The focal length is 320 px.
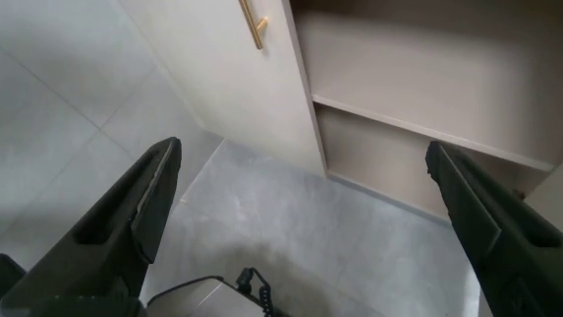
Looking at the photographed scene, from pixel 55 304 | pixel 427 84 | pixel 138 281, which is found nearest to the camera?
pixel 55 304

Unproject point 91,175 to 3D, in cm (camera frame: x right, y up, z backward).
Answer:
(-44.8, -4.0, -76.0)

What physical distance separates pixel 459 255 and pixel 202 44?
29.18 inches

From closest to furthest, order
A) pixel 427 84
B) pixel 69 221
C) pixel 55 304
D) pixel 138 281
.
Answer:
pixel 55 304 < pixel 138 281 < pixel 427 84 < pixel 69 221

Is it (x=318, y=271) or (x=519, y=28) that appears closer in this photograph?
(x=519, y=28)

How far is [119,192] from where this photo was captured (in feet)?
0.29

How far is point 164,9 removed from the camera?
571 millimetres

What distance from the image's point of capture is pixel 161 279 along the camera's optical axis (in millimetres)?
961

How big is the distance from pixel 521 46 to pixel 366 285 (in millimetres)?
590

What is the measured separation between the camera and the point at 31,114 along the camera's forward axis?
2.007ft

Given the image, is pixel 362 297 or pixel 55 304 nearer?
pixel 55 304

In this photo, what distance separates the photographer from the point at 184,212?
3.408ft

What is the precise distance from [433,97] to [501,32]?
0.18 m

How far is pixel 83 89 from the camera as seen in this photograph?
674 mm

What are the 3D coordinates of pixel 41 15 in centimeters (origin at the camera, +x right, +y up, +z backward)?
(-42.7, 25.5, -57.2)

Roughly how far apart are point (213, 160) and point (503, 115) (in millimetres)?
833

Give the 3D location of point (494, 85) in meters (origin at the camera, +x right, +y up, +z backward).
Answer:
(0.336, 0.116, -0.507)

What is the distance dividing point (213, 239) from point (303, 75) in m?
0.62

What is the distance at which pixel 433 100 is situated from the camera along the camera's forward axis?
1.707ft

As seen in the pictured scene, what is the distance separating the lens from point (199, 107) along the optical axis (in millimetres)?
901

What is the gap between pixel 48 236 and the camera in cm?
73.3

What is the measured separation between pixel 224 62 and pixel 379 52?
0.954 ft

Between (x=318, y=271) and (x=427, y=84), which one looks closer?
(x=427, y=84)
